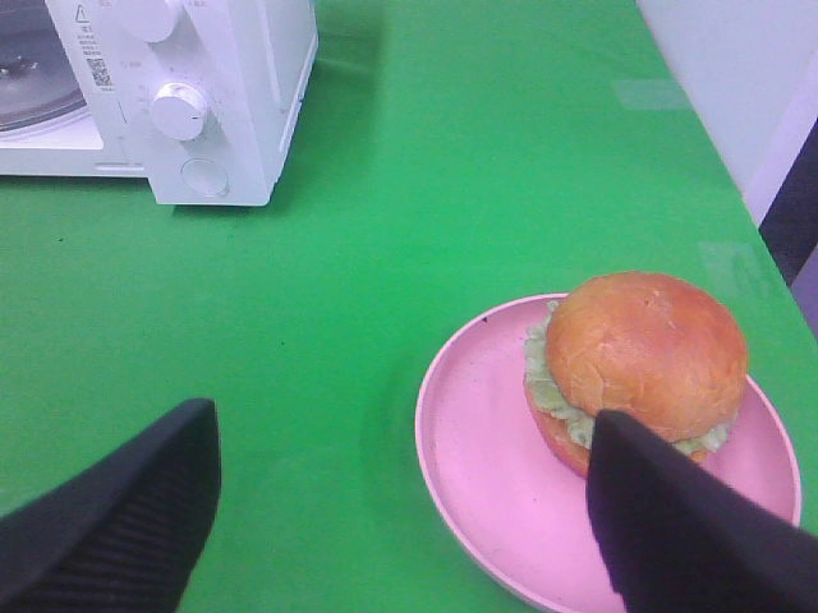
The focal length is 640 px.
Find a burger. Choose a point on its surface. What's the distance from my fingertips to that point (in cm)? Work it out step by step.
Where the fingertips would meet: pixel (411, 449), depth ≈ 12.0 cm
Burger: pixel (639, 364), depth ≈ 28.6 cm
Ahead = object depth − fingertip depth = 28.6 − 12.0 = 16.6 cm
Right of the fingertips ≈ 10.2 cm
Down from the fingertips ≈ 0.5 cm
Total distance = √(ahead² + right² + down²) = √(16.6² + 10.2² + 0.5²) = 19.5 cm
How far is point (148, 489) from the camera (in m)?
0.087
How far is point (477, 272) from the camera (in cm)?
47.8
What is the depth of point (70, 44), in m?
0.418
